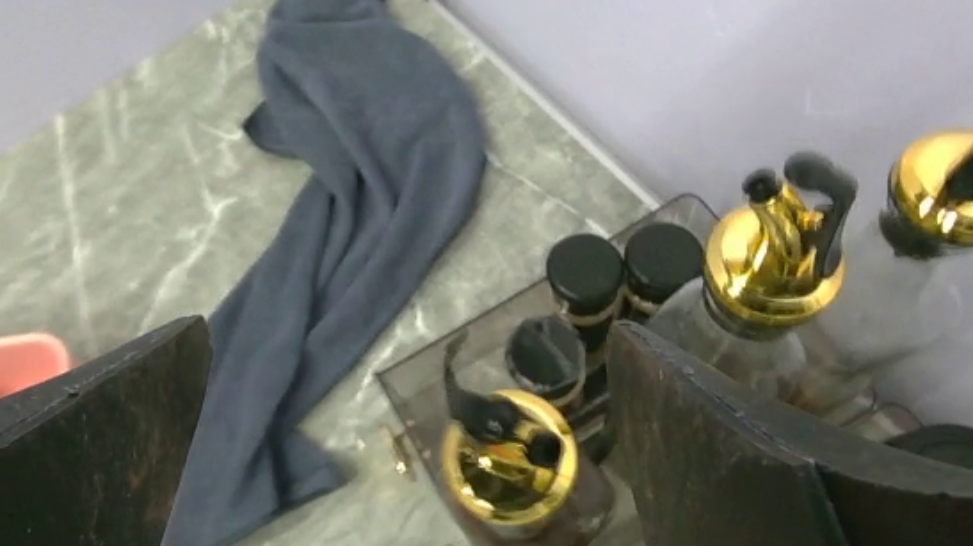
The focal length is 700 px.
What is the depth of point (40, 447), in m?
0.088
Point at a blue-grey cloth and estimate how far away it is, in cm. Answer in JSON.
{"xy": [365, 104], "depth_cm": 55.4}
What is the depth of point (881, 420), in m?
0.412
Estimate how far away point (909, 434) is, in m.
0.312
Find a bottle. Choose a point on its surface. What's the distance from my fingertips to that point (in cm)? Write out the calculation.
Where the fingertips would meet: at (402, 337), depth ≈ 14.9 cm
Bottle: at (772, 271), depth ≈ 17.9 cm
Ahead = object depth − fingertip depth = 17.9 − 14.9 = 3.0 cm
Right of the fingertips ≈ 9.4 cm
Down from the fingertips ≈ -1.3 cm
Distance = √(ahead² + right² + down²) = √(3.0² + 9.4² + (-1.3)²) = 10.0 cm
